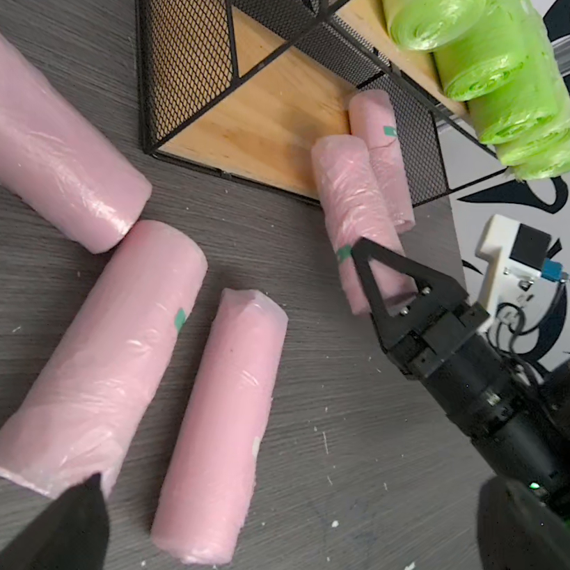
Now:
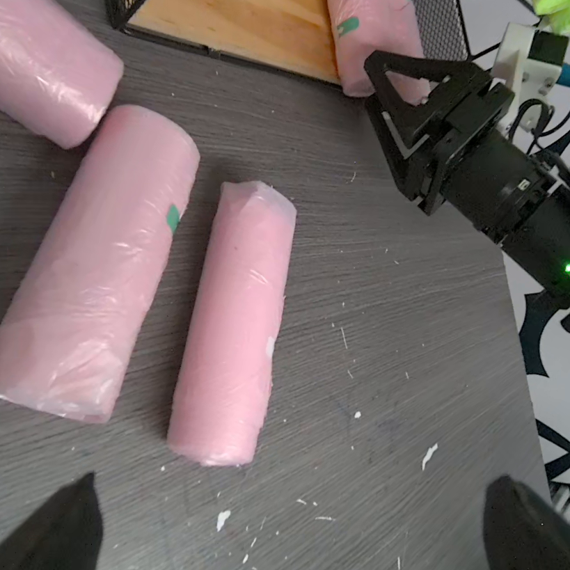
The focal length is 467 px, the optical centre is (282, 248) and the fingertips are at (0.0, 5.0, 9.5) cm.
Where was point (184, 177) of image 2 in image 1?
[193, 284]
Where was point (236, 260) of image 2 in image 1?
[231, 361]
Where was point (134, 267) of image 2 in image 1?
[143, 363]
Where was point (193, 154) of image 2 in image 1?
[202, 264]
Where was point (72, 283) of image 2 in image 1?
[88, 374]
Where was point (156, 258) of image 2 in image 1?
[162, 356]
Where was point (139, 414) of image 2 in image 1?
[127, 505]
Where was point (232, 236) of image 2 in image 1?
[229, 338]
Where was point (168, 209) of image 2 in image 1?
[177, 312]
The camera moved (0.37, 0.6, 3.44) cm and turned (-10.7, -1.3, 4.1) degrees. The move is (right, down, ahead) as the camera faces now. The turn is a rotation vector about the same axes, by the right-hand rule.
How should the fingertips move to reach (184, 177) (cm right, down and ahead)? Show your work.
In image 1: (193, 284)
Lens distortion: small, but non-square pixels can throw off triangulation
Estimated depth ~ 23.7 cm
Right of the camera ~ -5.0 cm
Down from the camera ~ -3.4 cm
From the fingertips = (right, down, depth) - fingertips = (-5.0, -3.4, 23.7) - (0.0, 5.0, 9.5) = (-5.0, -8.4, 14.2) cm
If I closed now, would that point be between the fingertips? no
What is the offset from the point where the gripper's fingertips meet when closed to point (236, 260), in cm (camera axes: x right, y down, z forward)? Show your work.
In image 1: (231, 361)
Lens distortion: small, but non-square pixels can throw off triangulation
Estimated depth ~ 25.5 cm
Right of the camera = (x - centre x) * depth / focal length = (236 - 282) * 25.5 / 467 = -2.5 cm
Down from the camera = (y - centre y) * depth / focal length = (260 - 248) * 25.5 / 467 = 0.7 cm
From the fingertips = (right, down, depth) - fingertips = (-2.5, 0.7, 25.5) - (0.0, 5.0, 9.5) = (-2.5, -4.3, 16.0) cm
If I closed now, would that point be between the fingertips? no
